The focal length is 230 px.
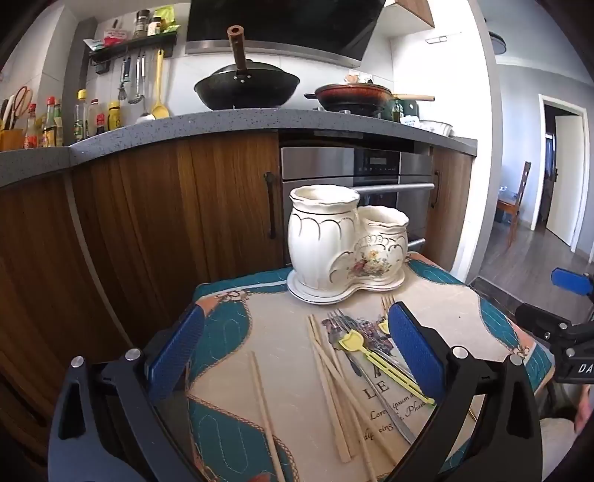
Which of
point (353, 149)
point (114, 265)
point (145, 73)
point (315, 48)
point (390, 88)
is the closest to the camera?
point (114, 265)

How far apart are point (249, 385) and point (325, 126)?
19.32 inches

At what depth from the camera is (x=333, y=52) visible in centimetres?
83.2

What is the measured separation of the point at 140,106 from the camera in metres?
0.649

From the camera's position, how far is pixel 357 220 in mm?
268

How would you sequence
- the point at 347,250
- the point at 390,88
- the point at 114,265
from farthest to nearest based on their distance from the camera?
the point at 390,88 > the point at 114,265 > the point at 347,250

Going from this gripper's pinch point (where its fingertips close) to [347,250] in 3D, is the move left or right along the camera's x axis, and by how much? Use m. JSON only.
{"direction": "right", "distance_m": 0.062}

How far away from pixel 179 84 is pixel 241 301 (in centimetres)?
94.7

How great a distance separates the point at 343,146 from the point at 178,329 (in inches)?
22.24

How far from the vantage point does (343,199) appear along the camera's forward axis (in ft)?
0.827

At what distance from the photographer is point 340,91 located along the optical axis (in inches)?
27.39

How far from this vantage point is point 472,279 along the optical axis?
3.609 feet

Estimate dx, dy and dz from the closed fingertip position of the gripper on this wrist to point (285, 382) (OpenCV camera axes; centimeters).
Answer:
(-0.8, 10.6, 6.9)

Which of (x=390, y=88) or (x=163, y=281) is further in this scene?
(x=390, y=88)

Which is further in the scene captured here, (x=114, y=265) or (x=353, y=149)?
(x=353, y=149)

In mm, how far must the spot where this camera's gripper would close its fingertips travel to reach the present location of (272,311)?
179

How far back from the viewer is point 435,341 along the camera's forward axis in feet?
0.234

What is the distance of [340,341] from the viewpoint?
244mm

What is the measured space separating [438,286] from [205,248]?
466 mm

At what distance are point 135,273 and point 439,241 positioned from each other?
1134 mm

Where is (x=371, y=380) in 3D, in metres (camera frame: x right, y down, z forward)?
(0.079, 0.141, 0.194)

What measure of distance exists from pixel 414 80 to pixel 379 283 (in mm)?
1367

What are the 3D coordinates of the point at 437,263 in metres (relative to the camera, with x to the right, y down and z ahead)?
(0.716, 0.100, 0.975)

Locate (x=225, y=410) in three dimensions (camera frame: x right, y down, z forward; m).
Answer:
(-0.064, 0.156, 0.164)

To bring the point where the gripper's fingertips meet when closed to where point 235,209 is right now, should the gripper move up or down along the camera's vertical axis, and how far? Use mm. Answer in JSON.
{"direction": "up", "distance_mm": 107}

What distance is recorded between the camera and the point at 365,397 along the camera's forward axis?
0.177 metres

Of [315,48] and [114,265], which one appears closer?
[114,265]
